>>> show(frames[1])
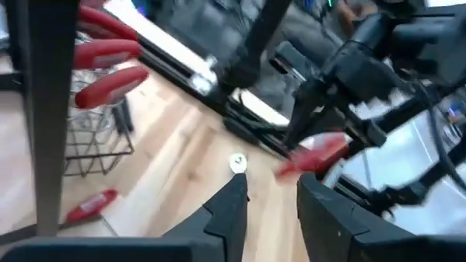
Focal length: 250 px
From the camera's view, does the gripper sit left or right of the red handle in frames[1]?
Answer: right
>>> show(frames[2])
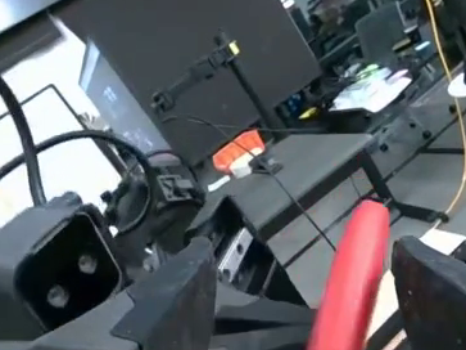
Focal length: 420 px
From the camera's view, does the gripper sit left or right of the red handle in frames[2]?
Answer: left
